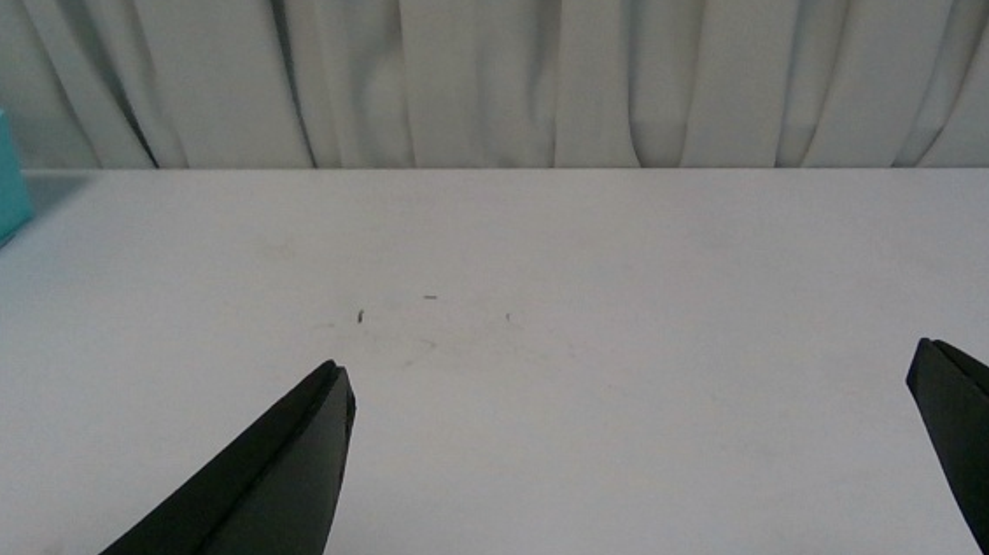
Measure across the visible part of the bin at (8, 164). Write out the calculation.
True size ~ 10.4 cm
Edges: (8, 118), (8, 238)
Size in the image = 238 - 118 = 120 px
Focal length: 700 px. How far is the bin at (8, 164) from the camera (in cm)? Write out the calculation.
Distance from the camera = focal length * true size / size in the image = 700 * 10.4 / 120 = 60.7 cm
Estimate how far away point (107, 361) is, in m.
0.481
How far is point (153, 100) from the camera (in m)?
0.640
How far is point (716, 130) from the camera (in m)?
0.651
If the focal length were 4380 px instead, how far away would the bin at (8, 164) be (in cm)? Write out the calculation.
Distance from the camera = focal length * true size / size in the image = 4380 * 10.4 / 120 = 379.6 cm
